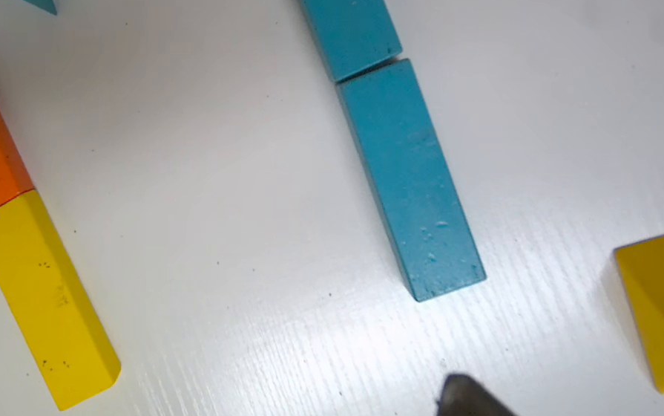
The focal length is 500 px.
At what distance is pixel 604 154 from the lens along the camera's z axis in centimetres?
24.2

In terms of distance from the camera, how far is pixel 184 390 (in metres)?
0.238

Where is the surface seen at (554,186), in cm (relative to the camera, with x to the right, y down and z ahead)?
(8.7, -1.1, 24.2)

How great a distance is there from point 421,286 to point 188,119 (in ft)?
0.383

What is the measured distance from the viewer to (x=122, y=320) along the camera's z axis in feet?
0.748

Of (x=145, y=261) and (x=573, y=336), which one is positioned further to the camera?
(x=573, y=336)

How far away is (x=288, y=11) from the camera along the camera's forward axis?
212 mm

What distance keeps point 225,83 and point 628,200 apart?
0.564 ft

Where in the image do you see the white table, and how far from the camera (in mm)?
(561, 136), 239 mm

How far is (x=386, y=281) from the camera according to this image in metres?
0.241

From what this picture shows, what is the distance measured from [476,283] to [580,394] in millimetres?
68

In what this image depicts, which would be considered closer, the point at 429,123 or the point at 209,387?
the point at 429,123

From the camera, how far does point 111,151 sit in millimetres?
213

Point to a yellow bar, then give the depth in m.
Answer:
(48, 299), 0.207 m

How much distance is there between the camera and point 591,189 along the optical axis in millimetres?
244

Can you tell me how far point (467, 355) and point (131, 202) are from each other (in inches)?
6.27

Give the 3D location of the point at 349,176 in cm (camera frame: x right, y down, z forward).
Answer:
(0.6, -1.4, 23.0)

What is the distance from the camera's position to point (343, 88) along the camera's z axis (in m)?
0.210

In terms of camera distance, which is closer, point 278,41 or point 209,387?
point 278,41
